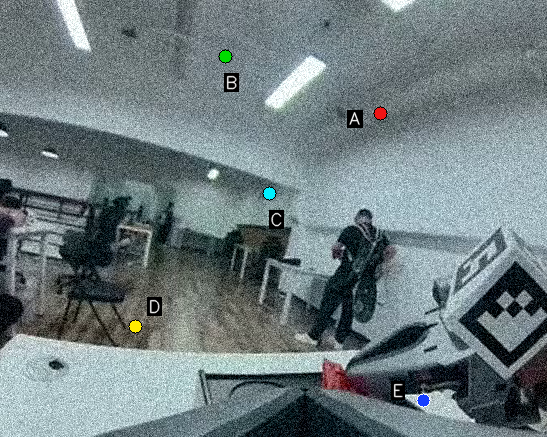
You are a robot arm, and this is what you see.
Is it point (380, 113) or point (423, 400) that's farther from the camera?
point (380, 113)
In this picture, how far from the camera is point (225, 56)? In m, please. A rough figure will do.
3.3 m
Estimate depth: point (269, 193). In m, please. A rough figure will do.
5.8 m
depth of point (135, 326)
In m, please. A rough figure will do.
1.9 m
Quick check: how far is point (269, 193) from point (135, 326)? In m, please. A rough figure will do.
4.3 m
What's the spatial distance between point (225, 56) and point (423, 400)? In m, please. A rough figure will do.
4.1 m
